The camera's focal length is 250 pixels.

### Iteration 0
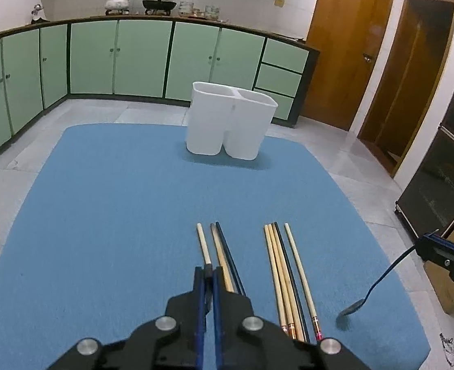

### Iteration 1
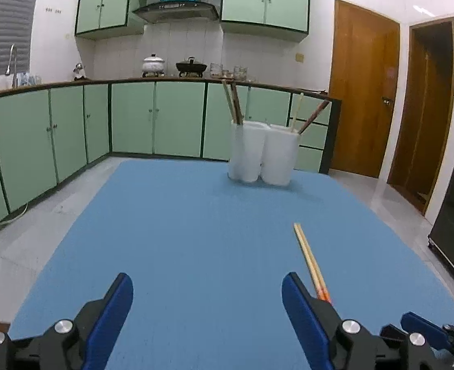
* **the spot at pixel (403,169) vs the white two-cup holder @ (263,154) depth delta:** 204 cm
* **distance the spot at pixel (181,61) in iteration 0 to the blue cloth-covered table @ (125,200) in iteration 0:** 189 cm
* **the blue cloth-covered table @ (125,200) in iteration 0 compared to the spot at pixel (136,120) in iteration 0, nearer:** the blue cloth-covered table @ (125,200) in iteration 0
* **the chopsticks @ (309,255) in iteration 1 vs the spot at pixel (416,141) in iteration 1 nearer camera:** the chopsticks @ (309,255) in iteration 1
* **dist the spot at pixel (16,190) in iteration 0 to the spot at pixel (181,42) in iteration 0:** 161 cm
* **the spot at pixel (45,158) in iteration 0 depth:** 117 cm
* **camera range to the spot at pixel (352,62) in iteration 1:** 236 cm
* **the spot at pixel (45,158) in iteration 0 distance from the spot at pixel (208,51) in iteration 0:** 145 cm
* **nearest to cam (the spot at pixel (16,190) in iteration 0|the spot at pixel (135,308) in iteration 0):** the spot at pixel (135,308) in iteration 0
